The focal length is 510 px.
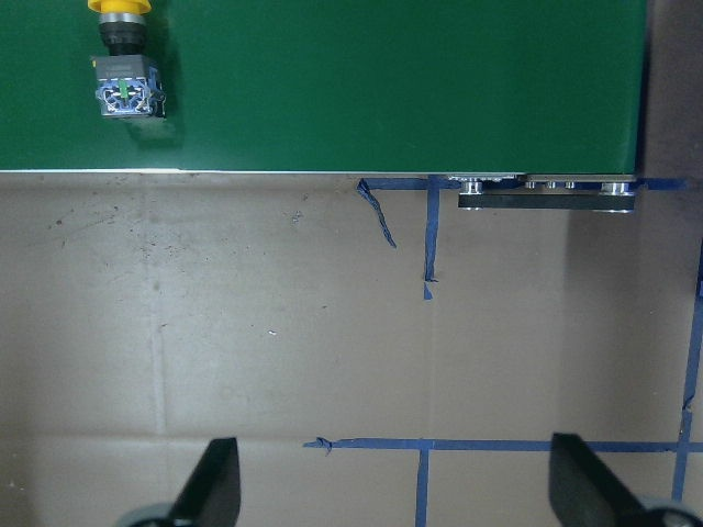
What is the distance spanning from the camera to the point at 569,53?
35.4 cm

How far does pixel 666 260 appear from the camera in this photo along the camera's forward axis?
442 mm

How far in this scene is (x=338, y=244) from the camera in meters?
0.448

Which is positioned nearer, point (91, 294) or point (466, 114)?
point (466, 114)

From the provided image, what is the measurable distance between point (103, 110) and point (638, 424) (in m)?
0.513

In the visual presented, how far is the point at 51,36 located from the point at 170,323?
0.244 metres

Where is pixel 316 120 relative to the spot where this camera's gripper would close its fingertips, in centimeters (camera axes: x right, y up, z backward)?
(-3.8, 16.0, -20.4)

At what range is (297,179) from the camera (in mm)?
440

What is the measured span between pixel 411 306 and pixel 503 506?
0.701 ft

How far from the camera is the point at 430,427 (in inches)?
18.59

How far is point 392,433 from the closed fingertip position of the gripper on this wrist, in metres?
0.330

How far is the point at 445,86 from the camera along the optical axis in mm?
359

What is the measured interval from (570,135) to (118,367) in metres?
0.429

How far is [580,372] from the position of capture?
1.510 ft

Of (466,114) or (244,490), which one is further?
(244,490)

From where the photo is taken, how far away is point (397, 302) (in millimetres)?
455

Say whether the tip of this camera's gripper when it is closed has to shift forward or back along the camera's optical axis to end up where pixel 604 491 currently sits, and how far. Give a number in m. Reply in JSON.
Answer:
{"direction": "back", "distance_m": 0.047}

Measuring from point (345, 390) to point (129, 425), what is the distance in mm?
207

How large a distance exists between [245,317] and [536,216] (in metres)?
0.271

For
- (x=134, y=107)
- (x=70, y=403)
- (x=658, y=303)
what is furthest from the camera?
(x=70, y=403)

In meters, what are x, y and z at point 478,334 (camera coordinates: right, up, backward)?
(0.111, -0.063, -0.457)

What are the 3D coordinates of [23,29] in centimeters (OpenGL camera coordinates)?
(-23.7, 16.9, -36.3)

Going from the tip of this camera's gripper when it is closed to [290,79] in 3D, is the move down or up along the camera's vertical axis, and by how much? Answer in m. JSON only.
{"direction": "up", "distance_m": 0.188}

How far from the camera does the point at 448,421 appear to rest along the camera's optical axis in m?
0.471

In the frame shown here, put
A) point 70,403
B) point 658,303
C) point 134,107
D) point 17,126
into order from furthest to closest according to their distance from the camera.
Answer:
point 70,403 → point 658,303 → point 17,126 → point 134,107

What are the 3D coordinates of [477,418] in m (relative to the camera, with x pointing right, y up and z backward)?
(0.113, -0.143, -0.470)

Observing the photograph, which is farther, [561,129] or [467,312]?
[467,312]
